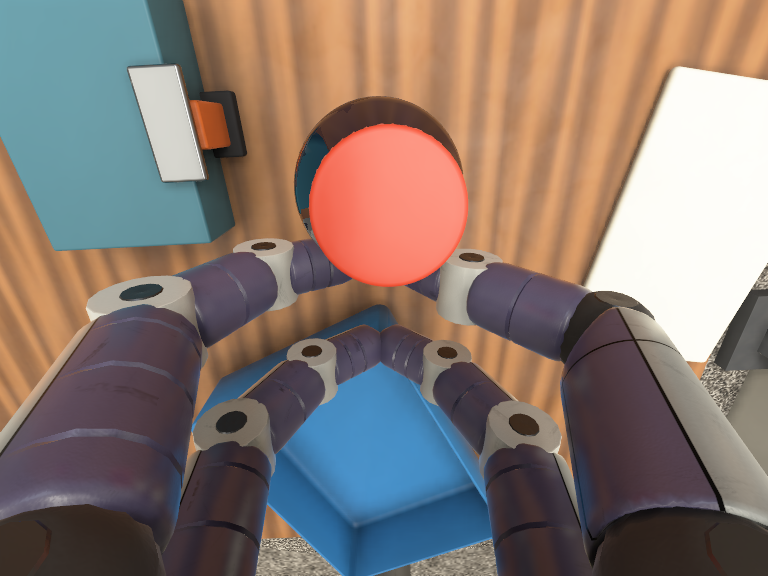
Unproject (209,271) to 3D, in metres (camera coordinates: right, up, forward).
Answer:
(-0.063, 0.006, 0.127)

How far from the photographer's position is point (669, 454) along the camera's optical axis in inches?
2.31

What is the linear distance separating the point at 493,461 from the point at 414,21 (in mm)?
247

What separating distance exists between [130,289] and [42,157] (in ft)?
0.567

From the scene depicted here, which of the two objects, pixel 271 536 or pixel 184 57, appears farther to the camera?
pixel 271 536

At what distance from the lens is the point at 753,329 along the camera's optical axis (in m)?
1.185

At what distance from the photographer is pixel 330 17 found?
0.216 metres

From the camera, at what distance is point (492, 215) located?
10.61 inches

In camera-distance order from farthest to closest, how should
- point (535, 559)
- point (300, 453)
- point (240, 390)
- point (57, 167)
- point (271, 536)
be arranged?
point (271, 536) > point (300, 453) > point (240, 390) > point (57, 167) > point (535, 559)

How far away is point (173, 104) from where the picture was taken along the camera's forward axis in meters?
0.191

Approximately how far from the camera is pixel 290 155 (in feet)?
0.818

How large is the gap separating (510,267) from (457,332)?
0.185 m

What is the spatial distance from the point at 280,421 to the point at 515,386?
26.2 cm

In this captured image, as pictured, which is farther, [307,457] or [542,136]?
[307,457]

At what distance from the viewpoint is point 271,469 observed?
136 mm

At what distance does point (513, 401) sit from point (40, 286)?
0.371m

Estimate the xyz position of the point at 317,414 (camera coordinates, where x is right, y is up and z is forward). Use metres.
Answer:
(-0.066, -0.126, 0.349)

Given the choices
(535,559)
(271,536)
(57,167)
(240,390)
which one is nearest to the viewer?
(535,559)

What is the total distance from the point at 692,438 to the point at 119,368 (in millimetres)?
112

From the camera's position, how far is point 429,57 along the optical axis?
22.5 centimetres

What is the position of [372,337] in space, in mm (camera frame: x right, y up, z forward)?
(-7, -29, 202)

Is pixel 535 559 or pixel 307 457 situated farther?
pixel 307 457

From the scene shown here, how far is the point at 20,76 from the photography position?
0.188 m
